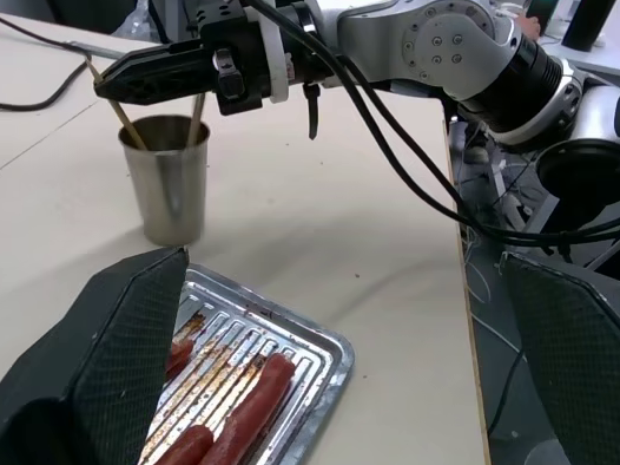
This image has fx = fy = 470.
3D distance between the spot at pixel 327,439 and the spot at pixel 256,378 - 54 mm
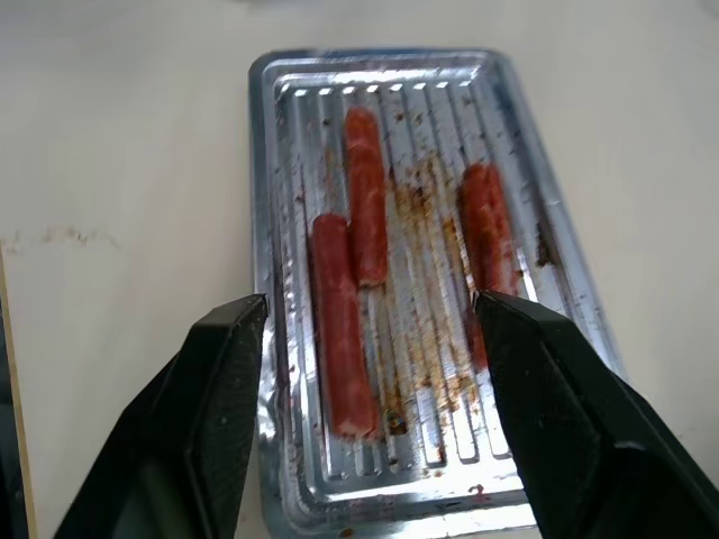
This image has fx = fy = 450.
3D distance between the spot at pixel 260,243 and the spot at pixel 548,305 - 125 mm
